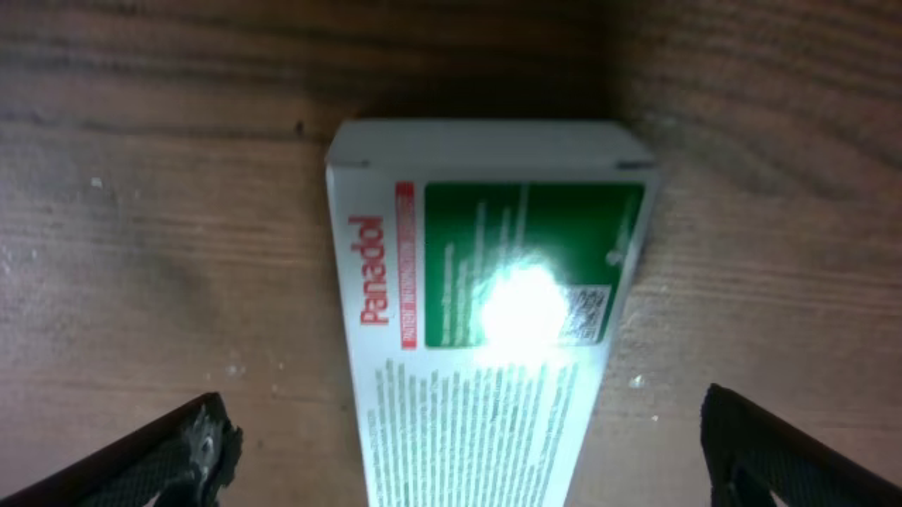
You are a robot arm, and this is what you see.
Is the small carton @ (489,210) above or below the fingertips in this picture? above
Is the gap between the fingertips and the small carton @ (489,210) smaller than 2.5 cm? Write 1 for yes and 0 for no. 0
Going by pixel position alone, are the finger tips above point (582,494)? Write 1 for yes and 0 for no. 1
